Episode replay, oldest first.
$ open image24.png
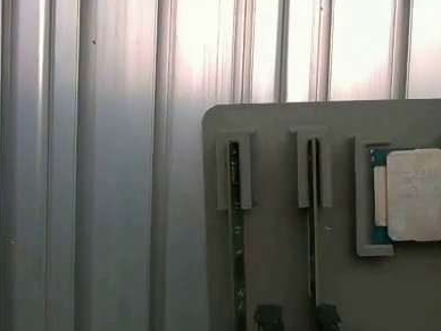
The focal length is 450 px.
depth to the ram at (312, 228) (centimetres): 19.6
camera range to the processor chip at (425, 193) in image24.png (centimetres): 20.1
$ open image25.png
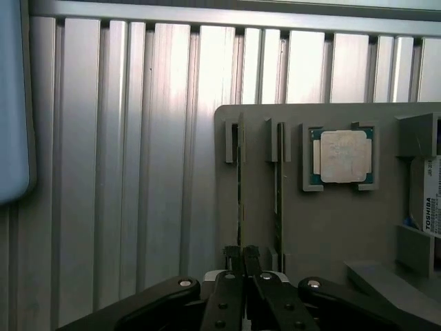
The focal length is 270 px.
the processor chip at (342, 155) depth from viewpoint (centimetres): 22.3
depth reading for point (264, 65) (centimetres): 24.1
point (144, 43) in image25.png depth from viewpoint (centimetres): 24.1
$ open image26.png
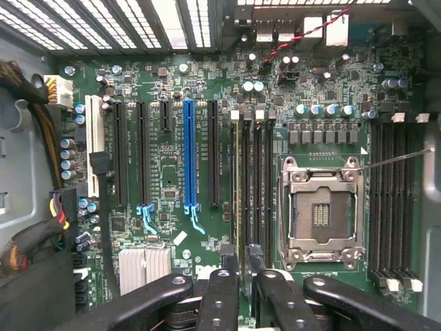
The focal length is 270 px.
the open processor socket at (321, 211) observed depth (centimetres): 24.2
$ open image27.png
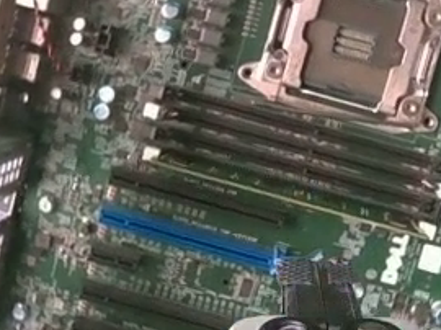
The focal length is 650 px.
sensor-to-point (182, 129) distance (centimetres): 32.9
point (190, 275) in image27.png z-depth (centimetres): 34.5
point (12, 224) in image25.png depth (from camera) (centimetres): 24.7
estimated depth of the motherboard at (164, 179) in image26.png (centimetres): 24.3
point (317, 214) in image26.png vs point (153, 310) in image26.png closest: point (153, 310) in image26.png
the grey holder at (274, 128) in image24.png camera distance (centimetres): 22.2
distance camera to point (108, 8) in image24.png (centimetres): 23.6
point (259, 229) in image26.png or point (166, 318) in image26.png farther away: point (259, 229) in image26.png
